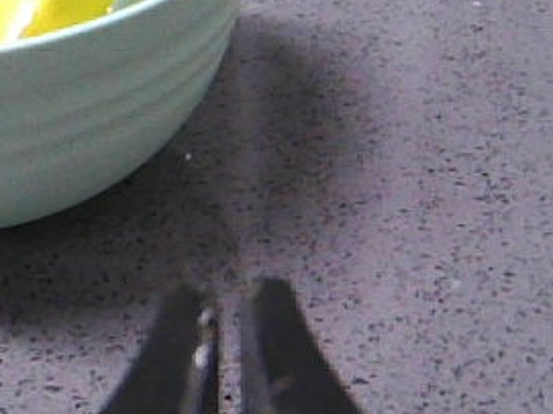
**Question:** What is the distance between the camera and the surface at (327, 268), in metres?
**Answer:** Approx. 0.310 m

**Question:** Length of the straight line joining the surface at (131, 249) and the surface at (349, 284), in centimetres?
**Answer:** Approx. 6.8 cm

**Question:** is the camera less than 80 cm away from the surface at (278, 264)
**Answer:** Yes

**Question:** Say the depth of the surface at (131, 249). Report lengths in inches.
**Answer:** Approx. 12.3 in

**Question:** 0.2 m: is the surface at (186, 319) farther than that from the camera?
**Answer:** No

